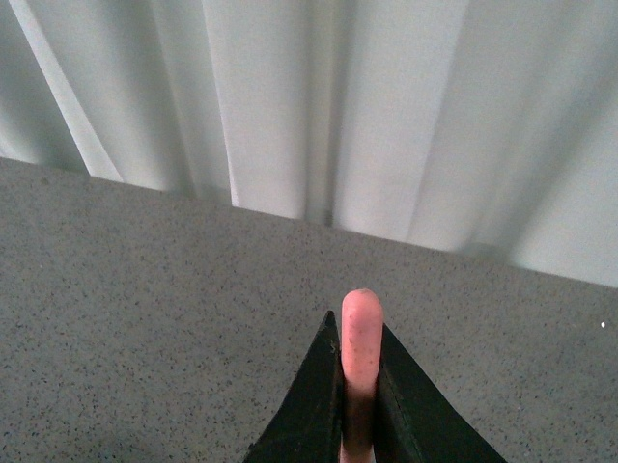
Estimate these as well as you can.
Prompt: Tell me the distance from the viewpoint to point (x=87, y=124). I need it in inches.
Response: 15.9 inches

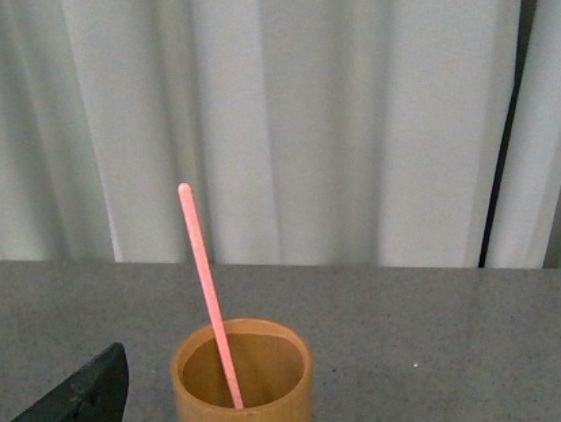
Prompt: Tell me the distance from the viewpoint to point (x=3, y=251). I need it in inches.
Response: 25.8 inches

